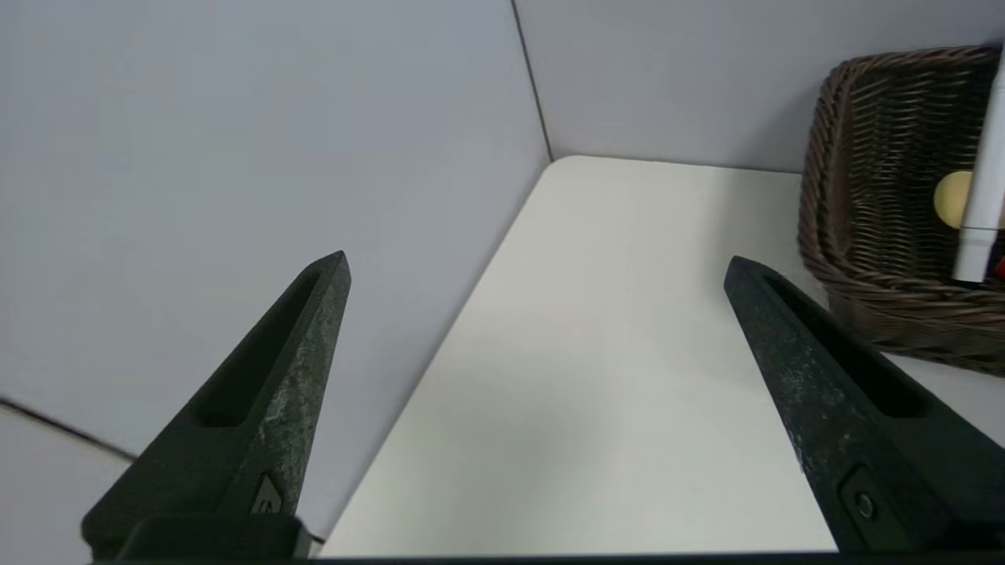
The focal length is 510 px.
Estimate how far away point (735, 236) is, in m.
0.403
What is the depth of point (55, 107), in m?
0.175
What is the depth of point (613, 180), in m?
0.482
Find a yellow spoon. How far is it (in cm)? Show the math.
Pixel: (952, 198)
Opposite edges: (944, 222), (956, 171)
Size in the image = √((956 − 944)² + (222 − 171)²) = 52 px
True size ≈ 3.3 cm
Distance from the camera = focal length × true size / size in the image = 510 × 3.3 / 52 = 32.4 cm
